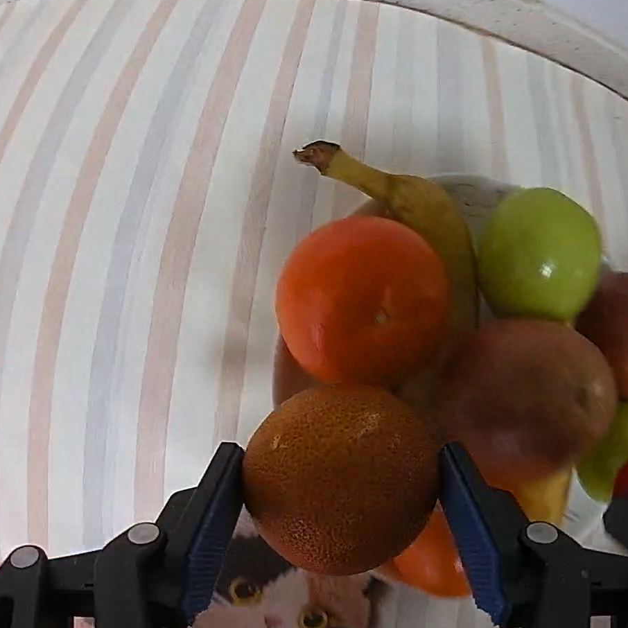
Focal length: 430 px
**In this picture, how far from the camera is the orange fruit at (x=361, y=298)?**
13 cm.

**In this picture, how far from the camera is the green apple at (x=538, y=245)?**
15 cm.

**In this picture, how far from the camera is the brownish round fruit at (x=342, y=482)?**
10 cm.

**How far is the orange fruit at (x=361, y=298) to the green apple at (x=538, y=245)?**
7 cm.

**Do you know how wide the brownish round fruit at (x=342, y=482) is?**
5 cm.

